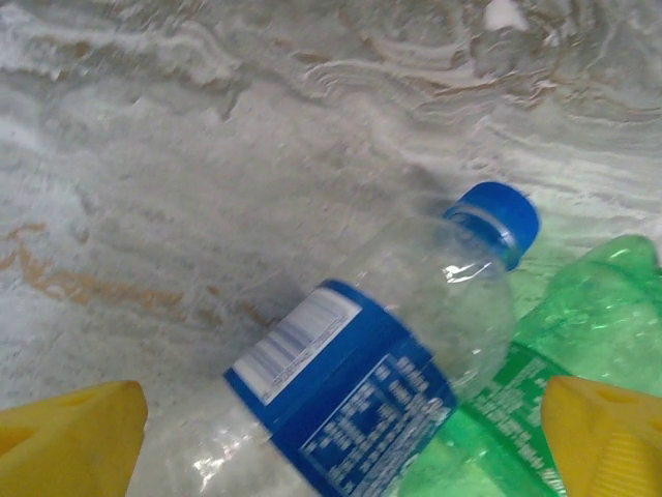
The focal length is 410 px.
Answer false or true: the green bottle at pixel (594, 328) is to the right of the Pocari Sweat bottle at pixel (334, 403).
true
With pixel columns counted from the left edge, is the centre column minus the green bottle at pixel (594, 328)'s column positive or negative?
negative
